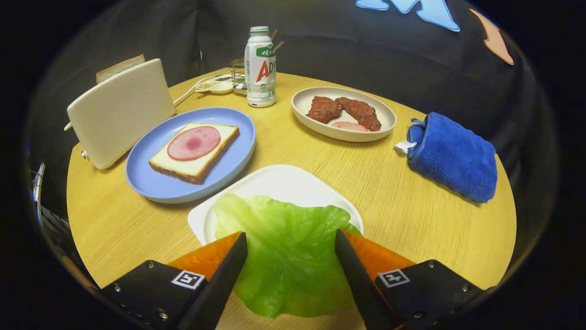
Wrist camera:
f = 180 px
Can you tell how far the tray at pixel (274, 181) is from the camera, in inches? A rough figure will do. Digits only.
8
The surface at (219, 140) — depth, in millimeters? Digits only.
231
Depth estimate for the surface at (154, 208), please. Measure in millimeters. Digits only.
166
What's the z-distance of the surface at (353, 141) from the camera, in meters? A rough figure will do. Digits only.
0.26
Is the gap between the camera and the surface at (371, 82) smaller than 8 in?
no
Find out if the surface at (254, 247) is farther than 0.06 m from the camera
yes
